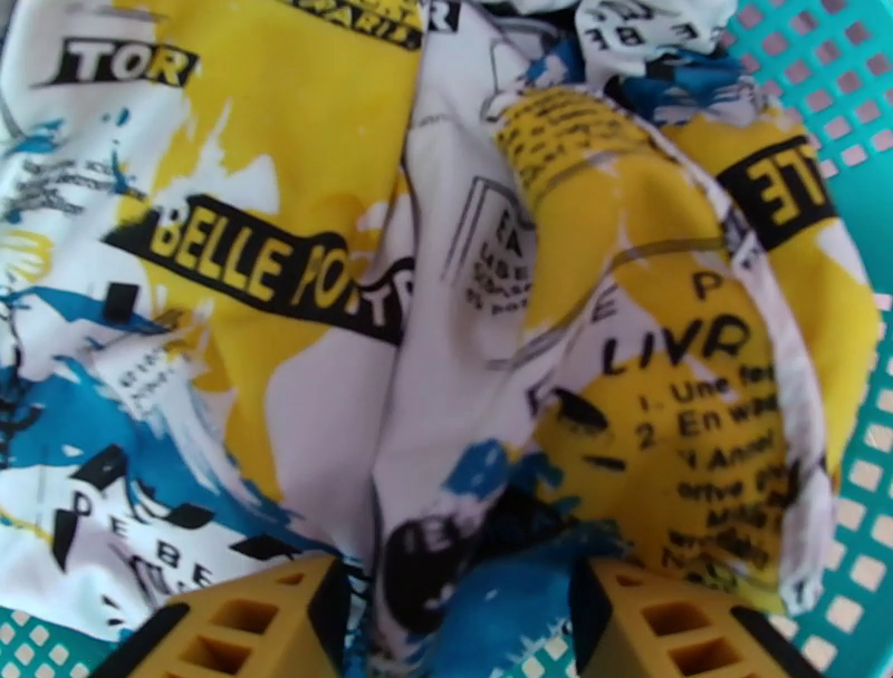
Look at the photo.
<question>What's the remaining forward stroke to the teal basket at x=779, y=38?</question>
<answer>Looks like 4.9 centimeters.</answer>
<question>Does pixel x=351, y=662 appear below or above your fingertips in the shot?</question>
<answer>Pixel x=351, y=662 appears below the fingertips in the shot.</answer>
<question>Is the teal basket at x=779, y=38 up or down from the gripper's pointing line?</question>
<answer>Move the gripper up.</answer>
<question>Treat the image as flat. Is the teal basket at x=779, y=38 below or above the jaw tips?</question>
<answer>In the image, the teal basket at x=779, y=38 is above the jaw tips.</answer>
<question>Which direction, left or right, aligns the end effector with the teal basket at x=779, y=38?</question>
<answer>Right, I think.</answer>
